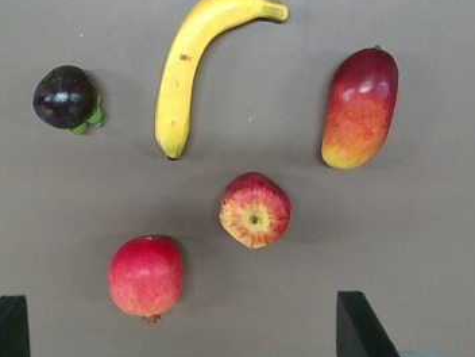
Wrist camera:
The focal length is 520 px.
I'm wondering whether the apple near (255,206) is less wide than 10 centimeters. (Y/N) Y
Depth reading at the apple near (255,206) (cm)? The camera is 49.8 centimeters from the apple near (255,206).
